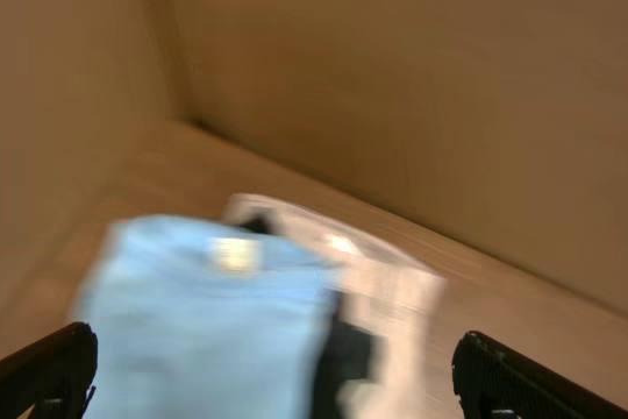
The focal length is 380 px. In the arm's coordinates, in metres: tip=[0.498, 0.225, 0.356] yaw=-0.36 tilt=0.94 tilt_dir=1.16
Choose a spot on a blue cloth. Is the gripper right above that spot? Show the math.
Blue cloth: pixel (211, 333)
Spot straight below the gripper: (259, 386)
Offset right in the image ≈ -0.042 m
Offset up in the image ≈ 0.041 m
Image right, in the arm's axes = (cos(yaw), sin(yaw)) = (cos(-0.36), sin(-0.36)) = (0.936, -0.352)
Image up, in the arm's axes = (-sin(yaw), cos(yaw)) = (0.352, 0.936)
Move = offset right × image right + offset up × image up = -0.042 × (0.936, -0.352) + 0.041 × (0.352, 0.936) = (-0.025, 0.053) m
New position = tip + move = (0.498, 0.225) + (-0.025, 0.053) = (0.473, 0.278) m
Distance to move = √((-0.025)² + 0.053²) = 0.059 m
Lined up (within 0.02 m)? 0.059 ≥ 0.02, so no
